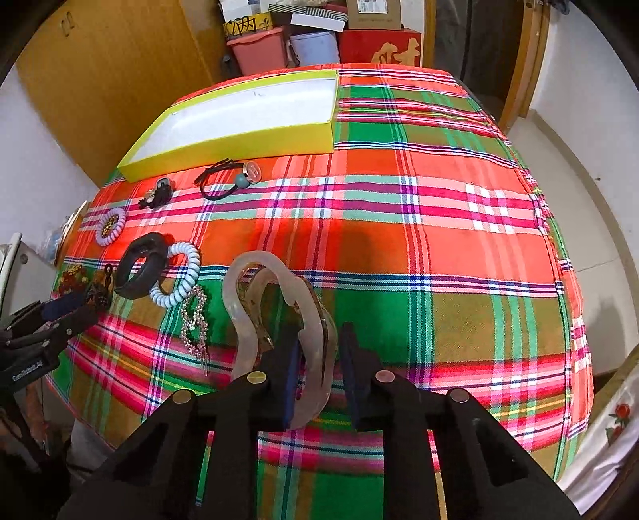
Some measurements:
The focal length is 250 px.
Depth of the spot at (249, 138) from the viewer? In mm, please. Tell me briefly.

194 mm from the camera.

How far is the spot at (467, 299) beyond the spot at (330, 438) as seen from the camera? In mm, please. Tell me briefly.

About 23 mm further away.

Seen from the camera, which is farther off, the spot at (135, 359) or the spot at (313, 113)? Tell me briefly.

The spot at (313, 113) is further away.

How far apart are the spot at (313, 113) and the spot at (249, 138) in real space, point to point? In mm, please. Tell me briefly.

About 99 mm.

Would the spot at (223, 363) be farther from the viewpoint than the spot at (416, 167)? Answer yes or no.

No

